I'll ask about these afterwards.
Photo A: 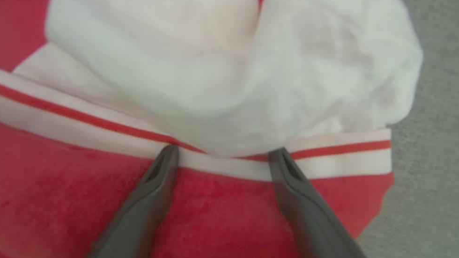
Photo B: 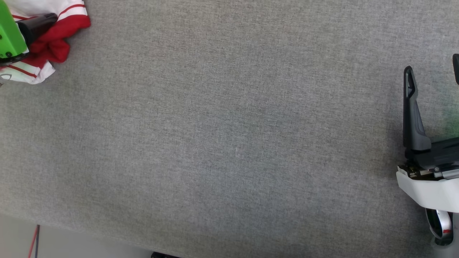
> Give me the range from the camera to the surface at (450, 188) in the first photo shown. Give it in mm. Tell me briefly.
96mm.
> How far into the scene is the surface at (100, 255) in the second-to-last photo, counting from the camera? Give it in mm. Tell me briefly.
54mm, roughly.
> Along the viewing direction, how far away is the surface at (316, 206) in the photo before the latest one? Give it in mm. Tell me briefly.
Approximately 73mm.
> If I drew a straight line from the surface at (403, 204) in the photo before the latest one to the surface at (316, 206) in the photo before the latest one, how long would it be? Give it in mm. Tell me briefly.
50mm
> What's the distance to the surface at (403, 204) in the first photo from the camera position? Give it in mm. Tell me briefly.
96mm.
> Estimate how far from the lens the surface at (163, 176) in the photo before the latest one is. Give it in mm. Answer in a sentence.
It's about 80mm away.
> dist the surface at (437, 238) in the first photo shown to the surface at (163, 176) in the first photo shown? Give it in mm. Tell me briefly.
About 119mm, straight-line.
